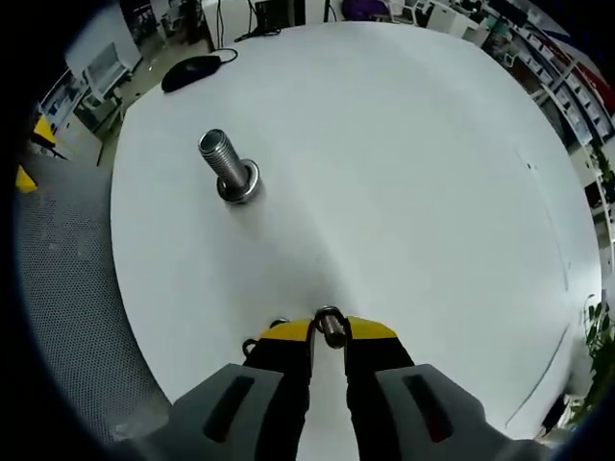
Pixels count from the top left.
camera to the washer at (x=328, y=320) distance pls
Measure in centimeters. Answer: 12
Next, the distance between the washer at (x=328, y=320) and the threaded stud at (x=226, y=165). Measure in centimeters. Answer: 12
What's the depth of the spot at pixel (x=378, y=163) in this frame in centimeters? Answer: 17
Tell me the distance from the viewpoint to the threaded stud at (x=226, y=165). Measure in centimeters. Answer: 11
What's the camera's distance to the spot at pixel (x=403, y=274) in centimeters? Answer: 15
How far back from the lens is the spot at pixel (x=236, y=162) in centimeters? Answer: 12
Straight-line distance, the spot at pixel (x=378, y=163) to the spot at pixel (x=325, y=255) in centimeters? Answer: 9
